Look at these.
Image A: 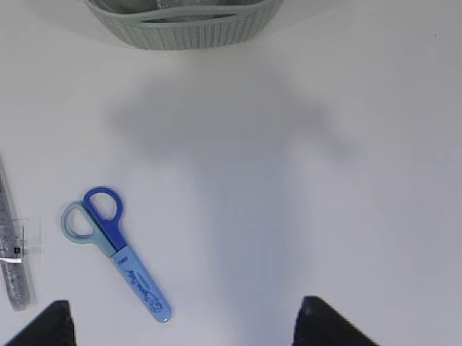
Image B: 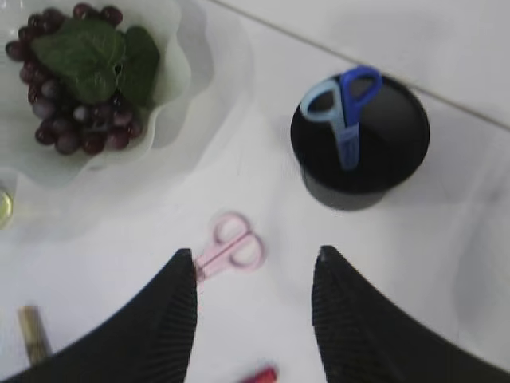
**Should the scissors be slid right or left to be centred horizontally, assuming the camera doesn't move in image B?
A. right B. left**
B

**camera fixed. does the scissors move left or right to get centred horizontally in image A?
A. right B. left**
A

